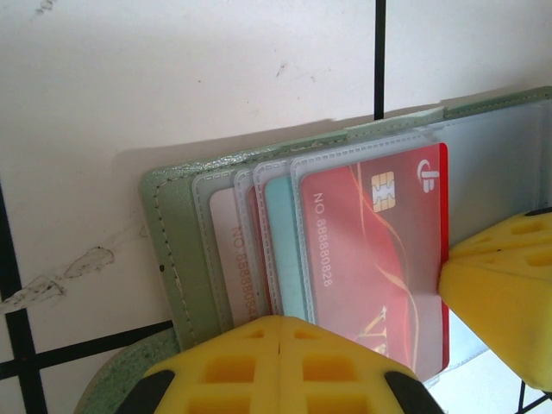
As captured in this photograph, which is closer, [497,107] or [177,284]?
[177,284]

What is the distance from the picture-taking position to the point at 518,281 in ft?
0.295

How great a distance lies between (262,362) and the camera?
0.221 feet

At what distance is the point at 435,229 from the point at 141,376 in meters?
0.098

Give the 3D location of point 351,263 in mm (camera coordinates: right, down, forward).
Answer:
(22, 16, 99)

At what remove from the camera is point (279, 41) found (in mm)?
88

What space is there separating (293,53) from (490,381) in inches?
6.77

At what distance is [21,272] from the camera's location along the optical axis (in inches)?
2.82

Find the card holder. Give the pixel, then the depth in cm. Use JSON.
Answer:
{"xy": [168, 250], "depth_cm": 8.3}

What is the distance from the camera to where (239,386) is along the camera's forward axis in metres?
0.060

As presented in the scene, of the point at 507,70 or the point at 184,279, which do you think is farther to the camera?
the point at 507,70

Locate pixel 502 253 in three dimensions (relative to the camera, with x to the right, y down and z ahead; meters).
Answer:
(0.070, 0.014, 0.104)

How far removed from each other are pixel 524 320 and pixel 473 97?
0.078m

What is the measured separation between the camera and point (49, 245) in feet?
0.240

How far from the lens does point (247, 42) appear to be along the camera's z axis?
3.31 inches

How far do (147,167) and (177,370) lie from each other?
44 mm

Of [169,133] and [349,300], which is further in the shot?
[349,300]

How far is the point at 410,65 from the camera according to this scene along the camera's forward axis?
0.353 feet
